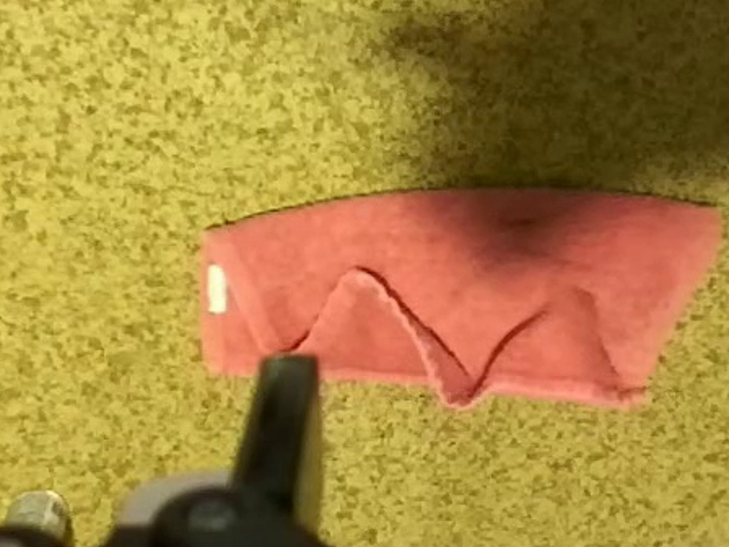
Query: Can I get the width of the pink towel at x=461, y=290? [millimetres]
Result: It measures about 123mm.
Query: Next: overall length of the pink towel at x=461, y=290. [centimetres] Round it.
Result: I'd say 26cm.
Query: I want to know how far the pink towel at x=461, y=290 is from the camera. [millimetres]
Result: 652mm or so.
